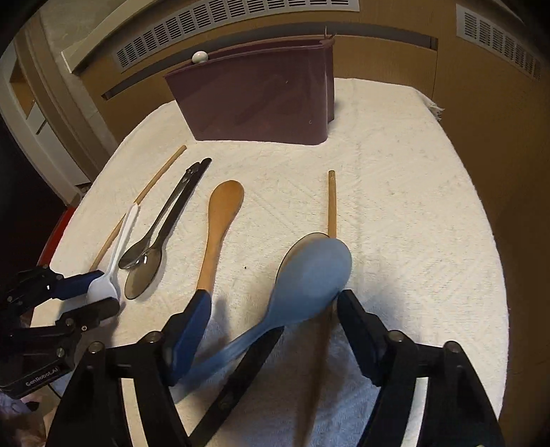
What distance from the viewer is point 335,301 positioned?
0.393ft

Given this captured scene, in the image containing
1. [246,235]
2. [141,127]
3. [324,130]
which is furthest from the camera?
[141,127]

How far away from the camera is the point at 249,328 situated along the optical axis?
0.120 meters

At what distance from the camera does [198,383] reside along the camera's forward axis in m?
0.101

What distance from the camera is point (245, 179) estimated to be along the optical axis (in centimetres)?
19.8

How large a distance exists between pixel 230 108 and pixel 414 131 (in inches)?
8.50

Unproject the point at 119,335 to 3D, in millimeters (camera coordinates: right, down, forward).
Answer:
(-126, 89, 126)

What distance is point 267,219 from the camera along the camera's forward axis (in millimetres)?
166

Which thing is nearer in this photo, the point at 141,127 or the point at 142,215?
the point at 142,215

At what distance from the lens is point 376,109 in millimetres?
248

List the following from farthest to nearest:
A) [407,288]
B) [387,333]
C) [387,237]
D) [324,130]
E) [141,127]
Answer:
[141,127]
[324,130]
[387,237]
[407,288]
[387,333]

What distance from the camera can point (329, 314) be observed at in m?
0.117

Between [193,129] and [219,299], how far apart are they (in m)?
0.222

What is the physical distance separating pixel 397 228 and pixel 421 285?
46 mm

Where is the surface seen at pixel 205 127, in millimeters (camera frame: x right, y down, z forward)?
(-85, -120, 244)

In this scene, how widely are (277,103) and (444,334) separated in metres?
0.229

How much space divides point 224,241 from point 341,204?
93 mm

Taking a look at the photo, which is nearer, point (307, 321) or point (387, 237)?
point (307, 321)

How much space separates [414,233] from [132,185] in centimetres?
31.5

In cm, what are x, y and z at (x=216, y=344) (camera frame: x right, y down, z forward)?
(-3.6, 7.4, 11.7)

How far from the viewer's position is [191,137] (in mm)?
279

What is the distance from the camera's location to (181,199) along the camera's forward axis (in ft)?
0.643
